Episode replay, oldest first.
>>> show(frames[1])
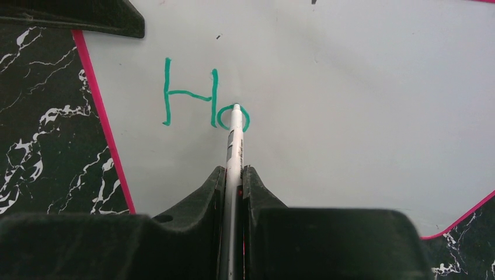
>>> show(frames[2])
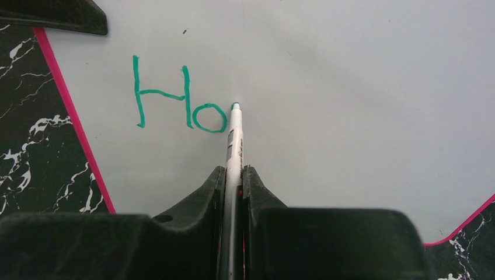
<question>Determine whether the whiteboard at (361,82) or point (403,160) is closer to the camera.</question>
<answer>whiteboard at (361,82)</answer>
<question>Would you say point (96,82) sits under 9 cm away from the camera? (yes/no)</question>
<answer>No.</answer>
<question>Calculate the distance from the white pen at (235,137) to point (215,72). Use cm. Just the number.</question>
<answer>5.1</answer>
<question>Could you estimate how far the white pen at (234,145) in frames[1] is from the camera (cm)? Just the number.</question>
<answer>15.2</answer>
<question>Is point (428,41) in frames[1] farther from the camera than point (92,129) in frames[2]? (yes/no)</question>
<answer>No.</answer>
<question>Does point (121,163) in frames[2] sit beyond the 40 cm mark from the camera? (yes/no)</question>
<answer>No.</answer>
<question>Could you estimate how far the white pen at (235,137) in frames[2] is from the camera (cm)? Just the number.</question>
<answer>15.7</answer>
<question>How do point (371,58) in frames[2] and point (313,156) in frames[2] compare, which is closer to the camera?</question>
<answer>point (371,58) in frames[2]</answer>
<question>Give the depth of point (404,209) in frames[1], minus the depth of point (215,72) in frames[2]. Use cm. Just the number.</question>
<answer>13.2</answer>
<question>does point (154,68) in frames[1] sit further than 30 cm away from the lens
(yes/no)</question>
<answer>No.</answer>
